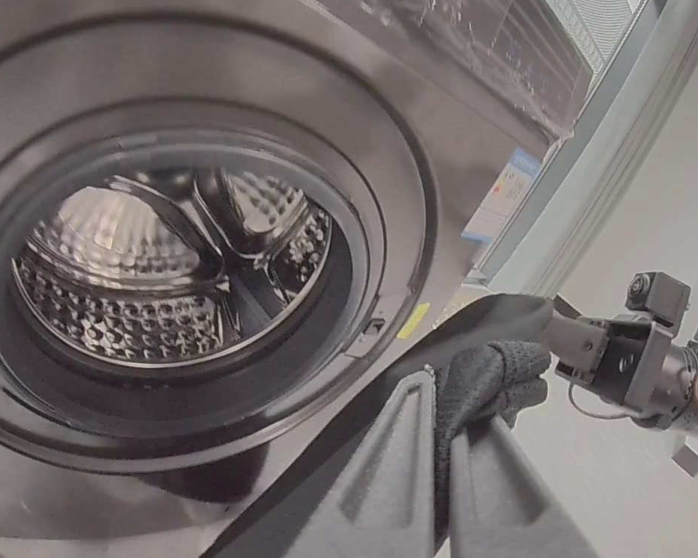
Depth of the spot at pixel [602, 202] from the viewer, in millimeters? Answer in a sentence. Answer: Relative to the camera, the spot at pixel [602, 202] sits at a depth of 1800 mm.
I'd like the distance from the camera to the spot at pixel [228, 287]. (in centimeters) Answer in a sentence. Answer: The distance from the camera to the spot at pixel [228, 287] is 67.7 cm.
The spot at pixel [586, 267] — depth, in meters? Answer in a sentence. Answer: The estimated depth of the spot at pixel [586, 267] from the camera is 2.162 m.
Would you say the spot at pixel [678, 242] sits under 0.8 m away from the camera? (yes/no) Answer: No.
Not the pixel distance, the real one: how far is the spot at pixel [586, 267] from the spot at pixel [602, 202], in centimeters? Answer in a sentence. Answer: The vector from the spot at pixel [586, 267] to the spot at pixel [602, 202] has a length of 51.5 cm.
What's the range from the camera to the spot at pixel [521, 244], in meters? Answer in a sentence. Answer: The depth of the spot at pixel [521, 244] is 1.899 m.
